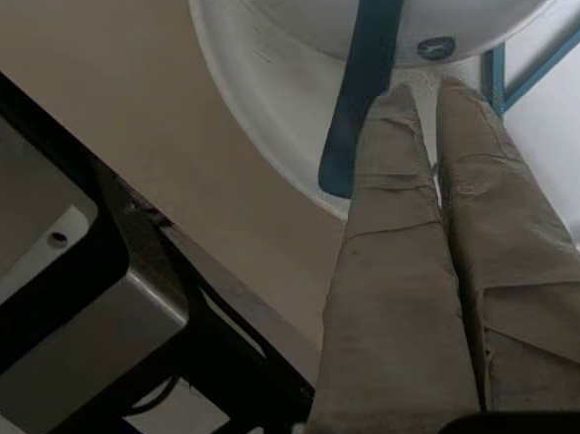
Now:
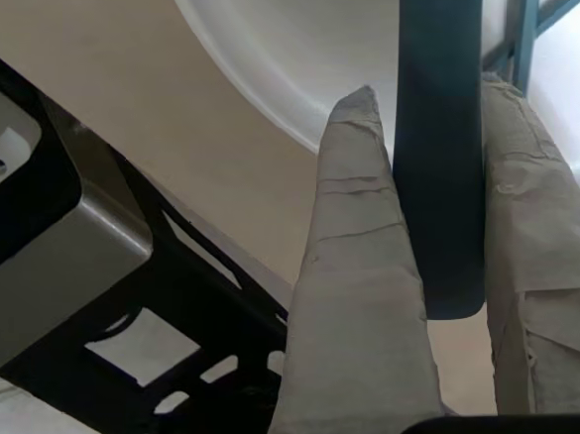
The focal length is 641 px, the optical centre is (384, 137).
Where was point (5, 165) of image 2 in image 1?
[66, 240]
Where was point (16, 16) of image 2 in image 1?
[94, 104]
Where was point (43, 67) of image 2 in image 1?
[111, 145]
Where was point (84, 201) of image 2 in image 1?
[131, 272]
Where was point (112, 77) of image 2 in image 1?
[166, 152]
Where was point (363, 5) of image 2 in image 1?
hidden
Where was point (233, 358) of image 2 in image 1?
[259, 430]
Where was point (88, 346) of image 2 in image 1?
[126, 419]
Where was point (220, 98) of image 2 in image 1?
[252, 168]
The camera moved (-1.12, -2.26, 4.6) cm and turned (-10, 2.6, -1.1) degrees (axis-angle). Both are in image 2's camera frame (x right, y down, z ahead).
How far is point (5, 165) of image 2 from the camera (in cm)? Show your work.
Same point in image 1: (66, 240)
Lens distortion: small
Without the rotation = (66, 240) rotated by (10, -2.6, 1.1) degrees = (32, 122)
Parallax in y = 122 - 165 = -43 px
Pixels from centre = 122 - 137 = -15 px
Depth = (focal length · move down - pixels from centre · move ahead) / parallax = (641 · (-2.26) - (-15) · 4.6) / (-43) = (-1448.66 - (-69)) / (-43) = -1379.66 / (-43) = 32.1 cm
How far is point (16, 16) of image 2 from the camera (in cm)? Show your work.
Same point in image 1: (94, 104)
Lens distortion: small
Without the rotation = (94, 104) rotated by (10, -2.6, 1.1) degrees = (52, -19)
Parallax in x = 52 - 16 = 36 px
Pixels from centre = 52 - 384 = -332 px
Depth = (focal length · move right - pixels from centre · move ahead) / parallax = (641 · (-1.12) - (-332) · 4.6) / 36 = (-717.92 - (-1527.2)) / 36 = 809.28 / 36 = 22.5 cm
